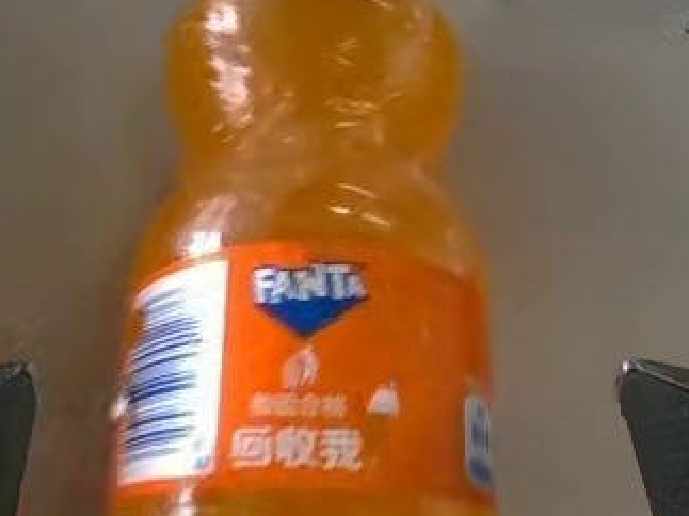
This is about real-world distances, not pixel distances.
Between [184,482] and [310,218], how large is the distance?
42 mm

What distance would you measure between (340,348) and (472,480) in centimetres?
2.7

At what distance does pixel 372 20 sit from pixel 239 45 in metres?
0.023

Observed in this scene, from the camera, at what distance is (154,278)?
0.131 meters

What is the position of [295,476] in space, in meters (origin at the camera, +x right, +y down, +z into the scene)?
(-0.007, 0.029, 0.111)

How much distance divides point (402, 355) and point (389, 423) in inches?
0.41

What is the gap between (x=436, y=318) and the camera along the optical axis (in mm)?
125

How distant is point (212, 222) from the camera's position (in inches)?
5.08

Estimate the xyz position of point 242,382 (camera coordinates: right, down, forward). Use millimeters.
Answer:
(-14, 17, 116)

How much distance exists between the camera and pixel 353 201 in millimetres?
129

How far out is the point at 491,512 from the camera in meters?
0.124

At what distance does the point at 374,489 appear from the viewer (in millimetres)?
111

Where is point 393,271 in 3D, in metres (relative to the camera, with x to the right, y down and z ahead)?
(0.007, 0.002, 0.124)

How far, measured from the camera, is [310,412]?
114 millimetres

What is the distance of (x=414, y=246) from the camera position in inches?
5.06

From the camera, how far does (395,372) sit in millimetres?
119

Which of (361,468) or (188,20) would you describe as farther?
(188,20)

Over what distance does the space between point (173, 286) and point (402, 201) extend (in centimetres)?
3.7

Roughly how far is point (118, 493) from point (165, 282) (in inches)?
1.29
